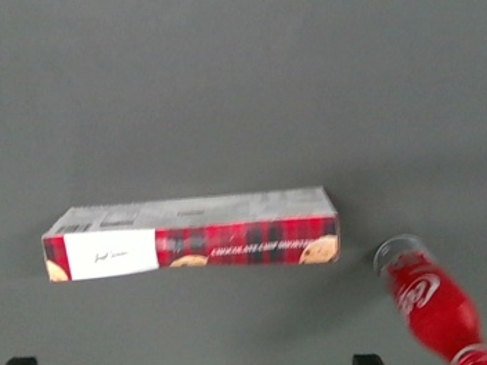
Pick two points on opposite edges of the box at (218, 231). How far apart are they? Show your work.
Real span ≈ 23.8 cm
Opposite edges: (42, 245), (338, 223)
Span in pixels = √((338 - 42)² + (245 - 223)²) = 297 px
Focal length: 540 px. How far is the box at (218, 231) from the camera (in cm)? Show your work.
Depth = focal length · real span / span in pixels = 540 · 23.8 / 297 = 43.3 cm
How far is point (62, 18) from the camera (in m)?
0.458
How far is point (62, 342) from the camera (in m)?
0.550
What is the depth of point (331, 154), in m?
0.493
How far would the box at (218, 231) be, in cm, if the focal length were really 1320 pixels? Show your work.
Depth = focal length · real span / span in pixels = 1320 · 23.8 / 297 = 105.8 cm
